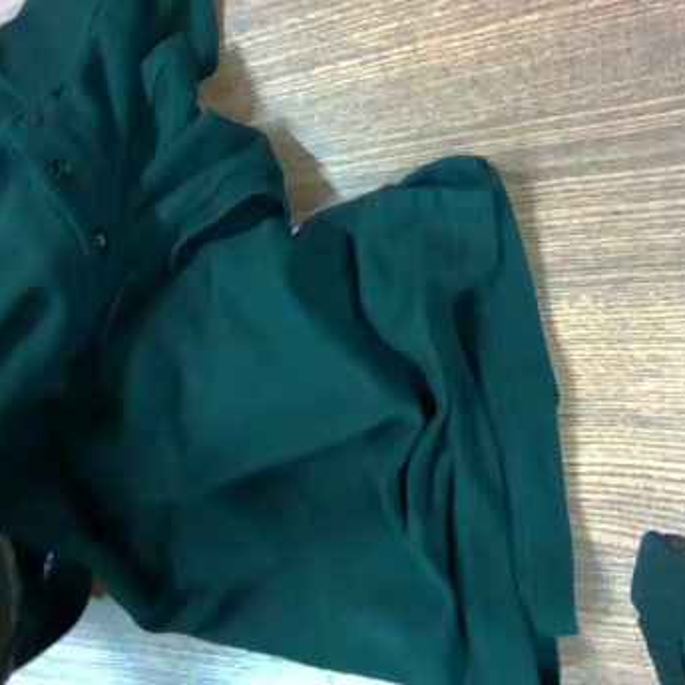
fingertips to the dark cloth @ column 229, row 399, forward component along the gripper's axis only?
approx. 16.3cm
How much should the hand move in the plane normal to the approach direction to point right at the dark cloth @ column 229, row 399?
left by 4.8cm; down by 7.1cm
